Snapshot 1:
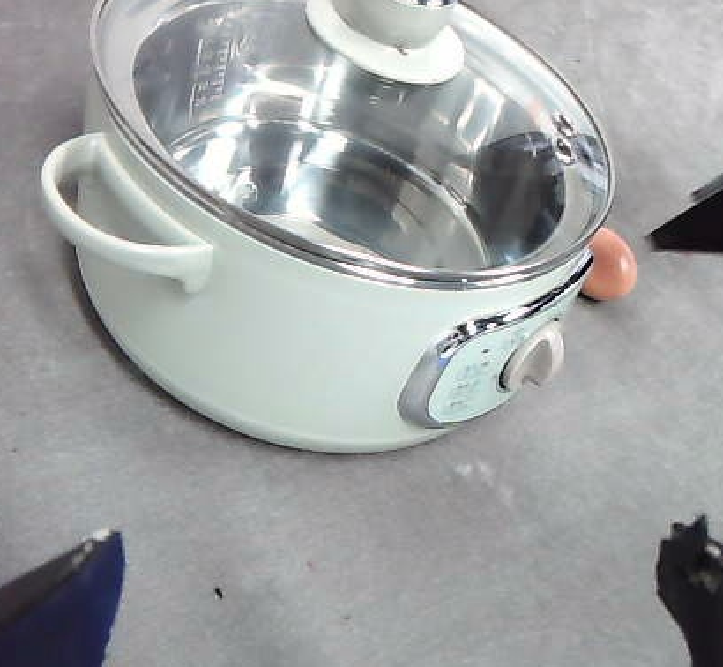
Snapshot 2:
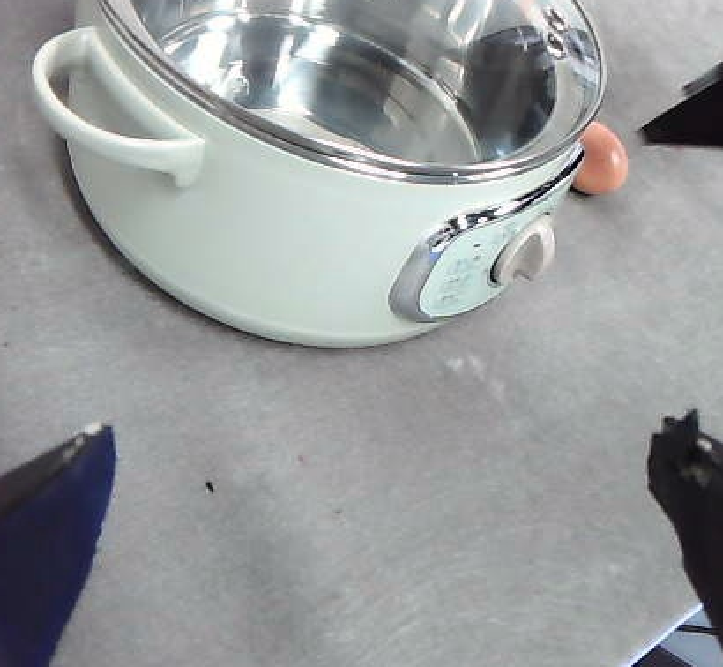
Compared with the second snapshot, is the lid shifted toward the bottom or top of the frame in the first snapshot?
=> Bottom.
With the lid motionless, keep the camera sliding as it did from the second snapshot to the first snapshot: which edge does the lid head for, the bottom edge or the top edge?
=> The bottom edge.
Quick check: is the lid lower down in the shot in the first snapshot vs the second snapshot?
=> Yes.
